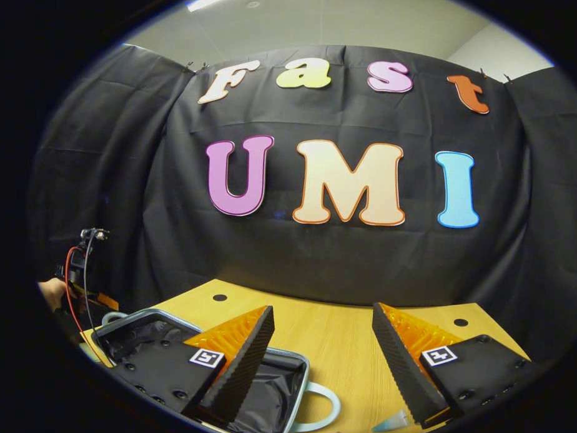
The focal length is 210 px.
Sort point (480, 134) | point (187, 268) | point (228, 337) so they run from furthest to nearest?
1. point (187, 268)
2. point (480, 134)
3. point (228, 337)

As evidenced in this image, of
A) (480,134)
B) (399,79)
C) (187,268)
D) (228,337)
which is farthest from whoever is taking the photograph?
(187,268)

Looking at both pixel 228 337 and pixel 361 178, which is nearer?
pixel 228 337

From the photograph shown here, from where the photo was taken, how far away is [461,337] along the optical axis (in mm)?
329

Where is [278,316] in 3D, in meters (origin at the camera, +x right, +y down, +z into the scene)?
(-0.046, 0.360, 0.573)

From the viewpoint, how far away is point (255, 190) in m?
0.683

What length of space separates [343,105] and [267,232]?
59.5 centimetres

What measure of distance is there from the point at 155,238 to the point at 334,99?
1.046m

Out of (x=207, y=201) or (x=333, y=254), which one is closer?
(x=333, y=254)

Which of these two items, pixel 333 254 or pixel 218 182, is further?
pixel 218 182

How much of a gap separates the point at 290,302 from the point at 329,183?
485 millimetres

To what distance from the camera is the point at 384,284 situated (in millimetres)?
588

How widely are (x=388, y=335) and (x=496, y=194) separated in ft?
2.691

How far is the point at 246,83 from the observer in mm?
722

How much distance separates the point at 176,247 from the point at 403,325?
3.087ft

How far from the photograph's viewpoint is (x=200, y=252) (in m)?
0.784

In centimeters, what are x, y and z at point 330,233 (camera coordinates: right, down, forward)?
(13.2, 6.2, 63.2)

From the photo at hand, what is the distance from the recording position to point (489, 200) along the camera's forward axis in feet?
1.512

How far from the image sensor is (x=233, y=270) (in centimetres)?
75.1

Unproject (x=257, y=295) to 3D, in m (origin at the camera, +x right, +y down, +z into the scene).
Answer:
(-0.125, 0.331, 0.693)

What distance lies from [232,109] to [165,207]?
57.2 centimetres

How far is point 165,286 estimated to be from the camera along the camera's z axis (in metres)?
0.877

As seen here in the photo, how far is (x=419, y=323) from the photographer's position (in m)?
0.092
